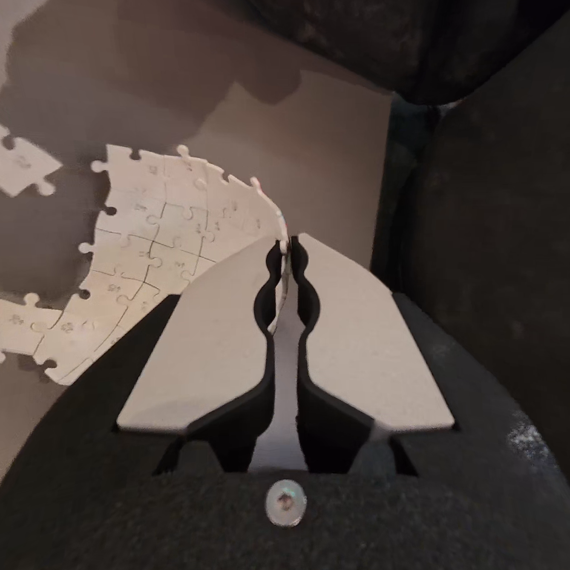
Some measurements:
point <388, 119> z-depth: 30.2 centimetres.
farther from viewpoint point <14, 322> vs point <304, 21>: Point <304, 21>.
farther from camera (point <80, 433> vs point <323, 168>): Point <323, 168>.
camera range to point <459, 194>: 24.9 centimetres.
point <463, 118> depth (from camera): 25.9 centimetres.
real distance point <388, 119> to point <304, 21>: 10.8 centimetres.
